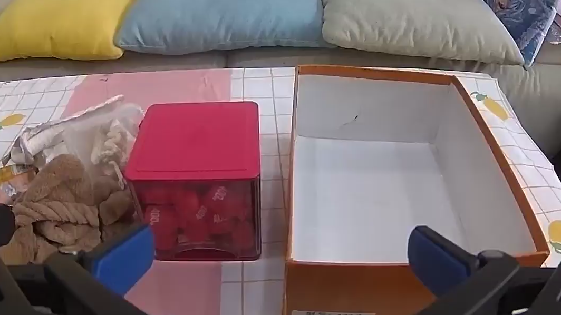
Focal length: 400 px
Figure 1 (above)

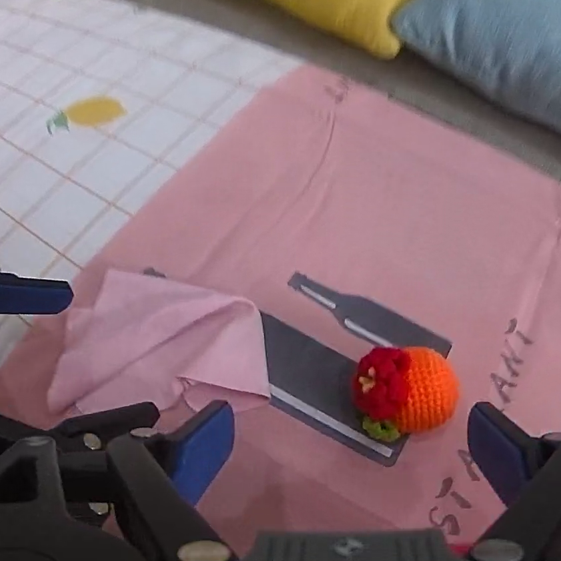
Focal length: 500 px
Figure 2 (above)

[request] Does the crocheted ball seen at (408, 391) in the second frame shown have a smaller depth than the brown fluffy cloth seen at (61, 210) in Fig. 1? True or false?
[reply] True
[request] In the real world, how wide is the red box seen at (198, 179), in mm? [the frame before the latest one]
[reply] 114 mm
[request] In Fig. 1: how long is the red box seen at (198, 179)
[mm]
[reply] 163 mm
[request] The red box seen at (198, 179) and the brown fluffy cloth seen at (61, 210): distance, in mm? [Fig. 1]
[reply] 134 mm
